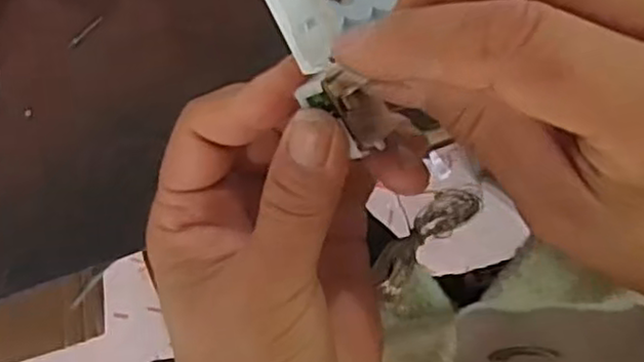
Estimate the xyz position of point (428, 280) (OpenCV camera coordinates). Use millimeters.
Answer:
(59, 54, 420)

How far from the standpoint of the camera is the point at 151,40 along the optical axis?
0.962 ft

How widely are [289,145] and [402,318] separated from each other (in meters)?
0.233

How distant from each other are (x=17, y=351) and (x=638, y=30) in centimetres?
76.5

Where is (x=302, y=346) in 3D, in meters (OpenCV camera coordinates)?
(-0.006, 0.045, 0.206)

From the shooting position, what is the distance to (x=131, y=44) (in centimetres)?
29.1

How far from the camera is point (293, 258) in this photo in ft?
0.661

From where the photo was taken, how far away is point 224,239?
0.725 feet

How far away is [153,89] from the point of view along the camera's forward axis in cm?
29.9

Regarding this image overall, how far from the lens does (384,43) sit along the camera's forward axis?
0.166 m

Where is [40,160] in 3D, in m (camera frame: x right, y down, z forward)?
(-0.118, -0.009, 0.290)

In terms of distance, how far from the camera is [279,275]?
201mm

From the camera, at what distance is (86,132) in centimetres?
29.2

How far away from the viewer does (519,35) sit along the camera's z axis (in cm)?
14.6

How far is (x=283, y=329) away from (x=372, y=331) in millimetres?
48
